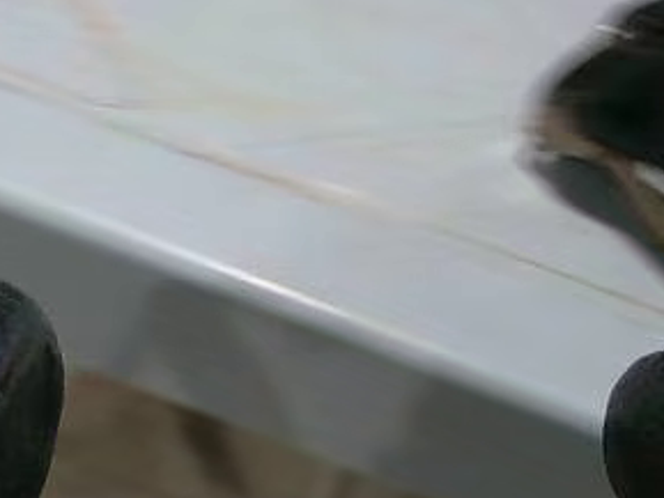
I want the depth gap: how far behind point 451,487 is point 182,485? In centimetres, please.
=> 69 cm.
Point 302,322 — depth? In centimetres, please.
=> 16 cm.
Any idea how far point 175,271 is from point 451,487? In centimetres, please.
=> 7 cm.
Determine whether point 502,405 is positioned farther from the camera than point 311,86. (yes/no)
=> No.
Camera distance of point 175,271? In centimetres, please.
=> 17 cm.
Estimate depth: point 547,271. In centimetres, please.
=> 18 cm.
